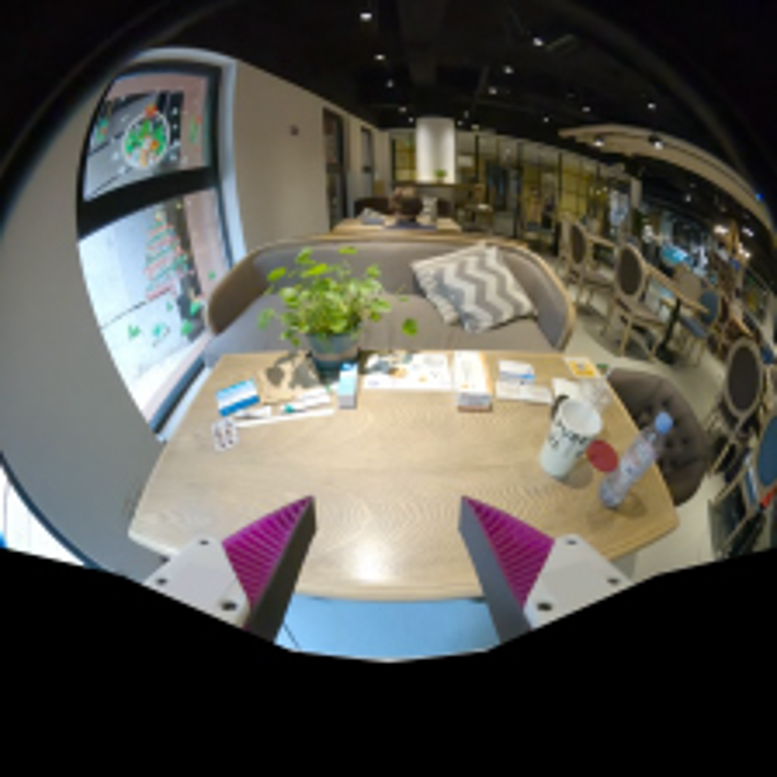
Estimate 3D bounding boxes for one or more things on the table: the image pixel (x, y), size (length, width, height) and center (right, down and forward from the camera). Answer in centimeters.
- white cup: [574, 421]; [10.5, 9.4, 12.7]; [33.4, 9.7, 49.4] cm

